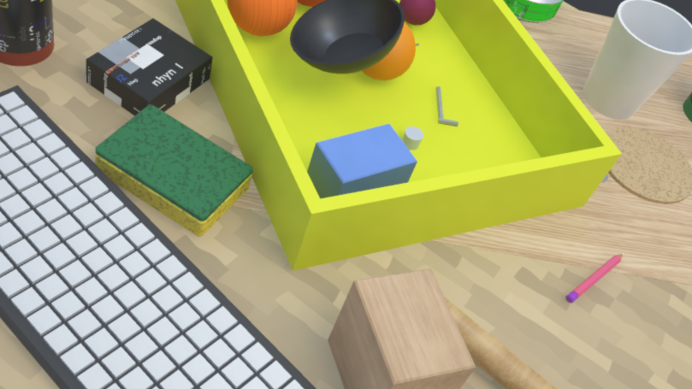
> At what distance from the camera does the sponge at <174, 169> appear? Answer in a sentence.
The sponge at <174, 169> sits 64.9 cm from the camera.
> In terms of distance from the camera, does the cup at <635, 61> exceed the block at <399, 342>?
Yes
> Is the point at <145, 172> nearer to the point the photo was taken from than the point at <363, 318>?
No
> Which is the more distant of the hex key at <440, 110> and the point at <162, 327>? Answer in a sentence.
Between the hex key at <440, 110> and the point at <162, 327>, the more distant from the lens is the hex key at <440, 110>.
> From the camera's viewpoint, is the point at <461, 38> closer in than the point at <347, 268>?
No
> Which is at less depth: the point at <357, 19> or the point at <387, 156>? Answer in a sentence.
Comparing the point at <357, 19> and the point at <387, 156>, the smaller distance from the camera belongs to the point at <387, 156>.
